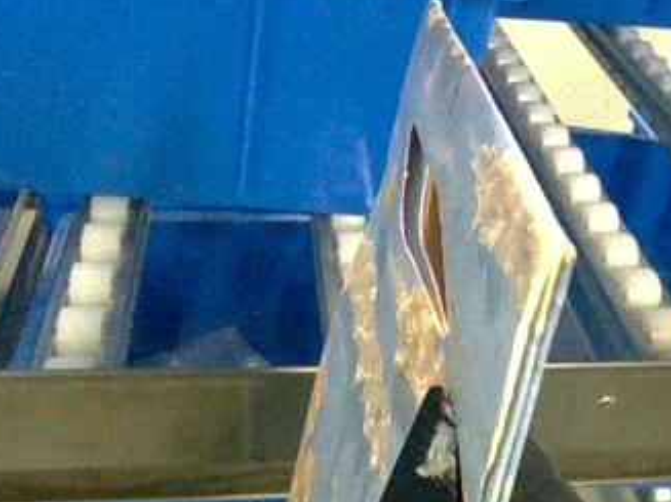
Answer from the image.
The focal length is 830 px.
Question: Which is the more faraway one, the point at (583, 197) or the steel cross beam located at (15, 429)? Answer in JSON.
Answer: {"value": "point at (583, 197)"}

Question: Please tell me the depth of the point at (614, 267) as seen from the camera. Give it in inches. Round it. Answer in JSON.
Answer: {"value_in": 20}

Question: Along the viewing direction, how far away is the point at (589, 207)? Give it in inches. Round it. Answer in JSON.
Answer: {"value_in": 21}

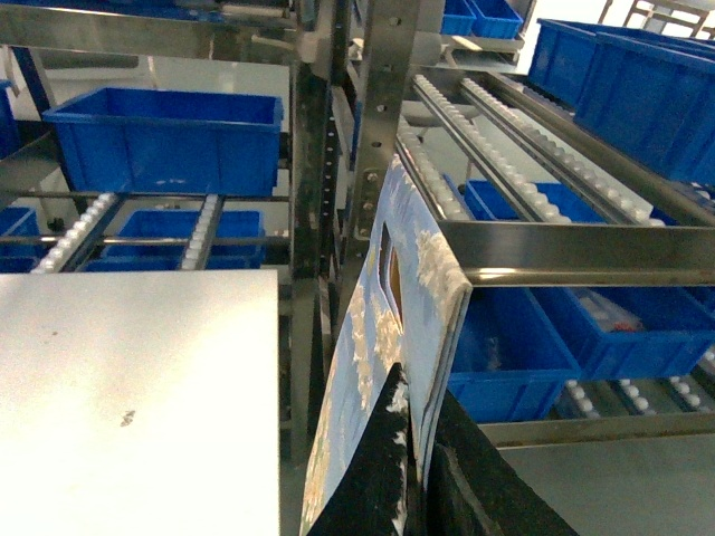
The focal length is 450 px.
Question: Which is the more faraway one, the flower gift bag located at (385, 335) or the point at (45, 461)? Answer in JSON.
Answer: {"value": "point at (45, 461)"}

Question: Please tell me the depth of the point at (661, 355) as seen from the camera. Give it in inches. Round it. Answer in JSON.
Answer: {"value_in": 38}

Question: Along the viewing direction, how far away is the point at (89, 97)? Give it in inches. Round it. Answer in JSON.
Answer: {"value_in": 44}

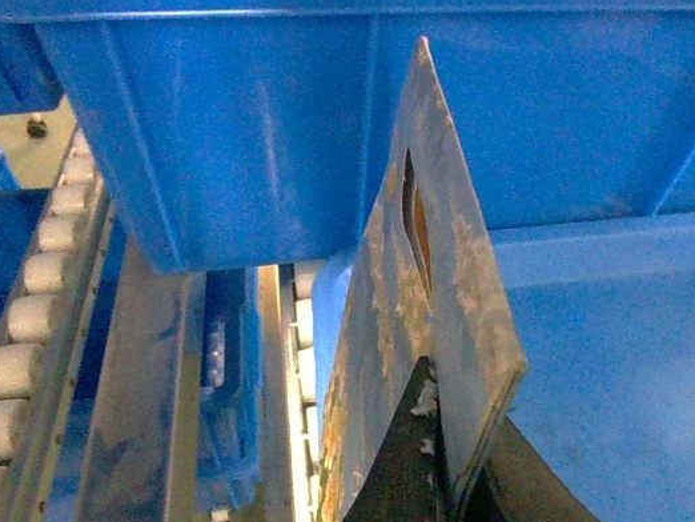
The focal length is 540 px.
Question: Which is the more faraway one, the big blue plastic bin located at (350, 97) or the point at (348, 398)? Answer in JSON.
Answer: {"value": "big blue plastic bin located at (350, 97)"}

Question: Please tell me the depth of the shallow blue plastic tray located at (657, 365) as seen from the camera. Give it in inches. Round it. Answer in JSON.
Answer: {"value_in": 11}

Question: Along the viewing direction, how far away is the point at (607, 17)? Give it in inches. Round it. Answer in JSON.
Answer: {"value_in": 9}

